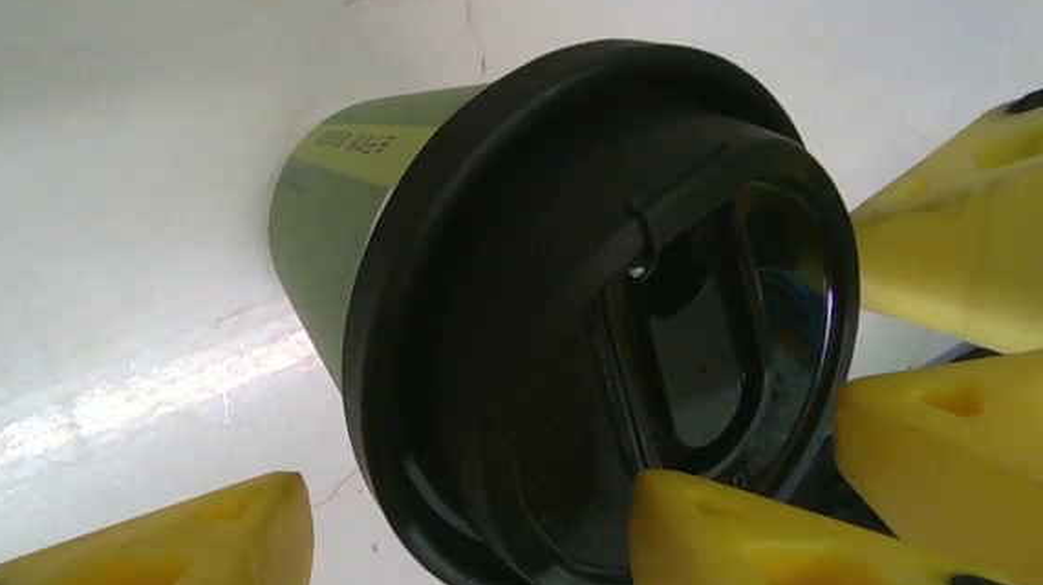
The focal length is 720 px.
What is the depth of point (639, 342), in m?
0.09
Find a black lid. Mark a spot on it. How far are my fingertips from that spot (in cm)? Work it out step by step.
Where the fingertips would meet: at (470, 507), depth ≈ 9.4 cm
Black lid: at (606, 286), depth ≈ 8.5 cm
Forward = object depth - fingertip depth = 8.5 - 9.4 = -0.9 cm
Right of the fingertips ≈ 1.6 cm
Down from the fingertips ≈ -2.9 cm
Straight-line distance = √(forward² + right² + down²) = √((-0.9)² + 1.6² + (-2.9)²) = 3.4 cm
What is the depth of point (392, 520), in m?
0.09
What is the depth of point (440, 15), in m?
0.20
